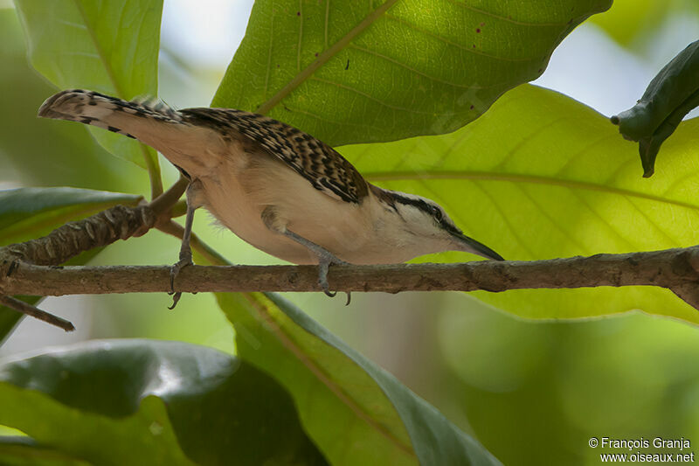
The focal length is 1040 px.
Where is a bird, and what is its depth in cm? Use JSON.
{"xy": [273, 184], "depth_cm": 36.4}
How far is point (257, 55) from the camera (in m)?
0.343
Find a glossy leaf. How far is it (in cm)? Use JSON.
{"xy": [342, 391], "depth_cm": 36.9}
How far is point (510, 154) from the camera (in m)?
0.370
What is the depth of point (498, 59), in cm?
32.7
